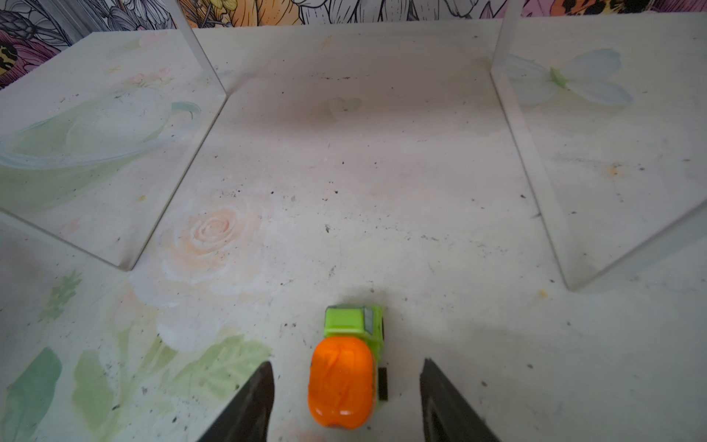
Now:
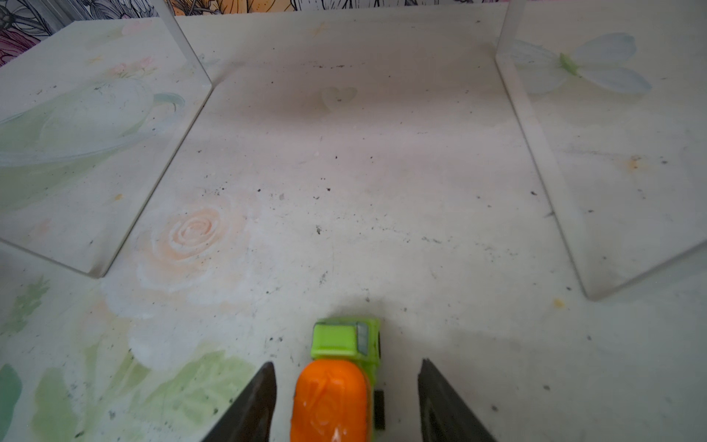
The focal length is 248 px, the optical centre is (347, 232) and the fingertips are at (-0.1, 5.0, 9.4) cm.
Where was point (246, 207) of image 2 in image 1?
[261, 208]
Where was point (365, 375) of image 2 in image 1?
[371, 351]
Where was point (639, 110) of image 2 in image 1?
[621, 121]
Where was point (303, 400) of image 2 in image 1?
[318, 370]
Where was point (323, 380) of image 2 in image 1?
[335, 352]
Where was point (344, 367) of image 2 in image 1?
[353, 342]
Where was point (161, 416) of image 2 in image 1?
[188, 391]
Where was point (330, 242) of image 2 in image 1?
[338, 239]
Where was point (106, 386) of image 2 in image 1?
[138, 366]
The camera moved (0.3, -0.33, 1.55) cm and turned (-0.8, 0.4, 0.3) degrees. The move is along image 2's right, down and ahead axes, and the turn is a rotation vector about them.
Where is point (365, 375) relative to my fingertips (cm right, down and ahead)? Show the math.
Match in image 1: (371, 351)
Lens distortion: small
Without the rotation = (371, 351) rotated by (0.8, -0.4, -0.3) degrees = (370, 347)
Parallax in y = 347 − 375 = -28 px
Pixels from centre = 347 − 232 = 115 px
Depth = (focal length × move down − pixels from centre × move ahead) ÷ parallax = (248 × (-0.33) − 115 × 1.55) ÷ (-28) = (-81.84 − 178.25) ÷ (-28) = -260.09 ÷ (-28) = 9.3 cm
Right of the camera ≈ 0.7 cm
Down from the camera ≈ 5.0 cm
From the fingertips = (right, down, depth) − fingertips = (0.7, 5.0, 9.3) − (-0.1, 5.0, 9.4) = (0.8, 0.0, -0.1) cm
Would the fingertips close on that exact spot? yes
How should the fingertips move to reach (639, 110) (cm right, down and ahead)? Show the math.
Match in image 1: (621, 121)
Lens distortion: small
Without the rotation = (621, 121) rotated by (0.8, -0.4, -0.3) degrees = (618, 116)
Parallax in x = 618 − 639 = -21 px
Pixels from centre = 618 − 347 = 271 px
Depth = (focal length × move right − pixels from centre × move ahead) ÷ parallax = (248 × 0.3 − 271 × 1.55) ÷ (-21) = (74.4 − 420.05) ÷ (-21) = -345.65 ÷ (-21) = 16.5 cm
Right of the camera ≈ 19.4 cm
Down from the camera ≈ -7.7 cm
From the fingertips = (right, down, depth) − fingertips = (19.4, -7.7, 16.5) − (-0.1, 5.0, 9.4) = (19.5, -12.7, 7.1) cm
Would the fingertips close on that exact spot? no
